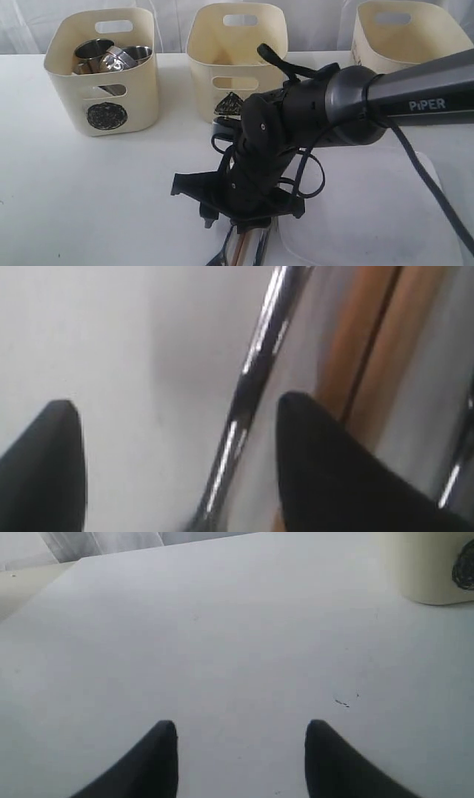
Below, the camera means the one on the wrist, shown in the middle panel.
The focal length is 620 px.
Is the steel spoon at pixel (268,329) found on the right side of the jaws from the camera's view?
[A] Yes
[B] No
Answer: [A] Yes
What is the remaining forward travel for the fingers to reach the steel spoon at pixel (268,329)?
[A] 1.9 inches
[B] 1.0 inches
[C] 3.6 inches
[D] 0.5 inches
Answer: [B] 1.0 inches
